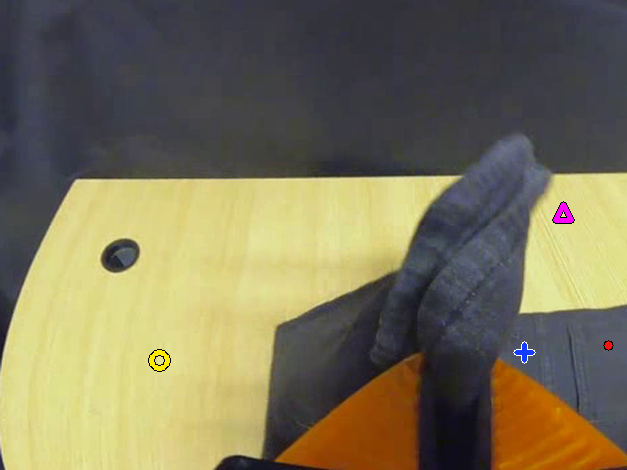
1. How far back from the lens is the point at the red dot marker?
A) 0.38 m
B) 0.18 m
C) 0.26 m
A)
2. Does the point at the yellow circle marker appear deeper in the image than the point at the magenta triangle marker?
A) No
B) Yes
A)
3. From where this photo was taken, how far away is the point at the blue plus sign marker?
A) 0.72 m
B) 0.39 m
B)
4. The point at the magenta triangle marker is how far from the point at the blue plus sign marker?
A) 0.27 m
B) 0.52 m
A)
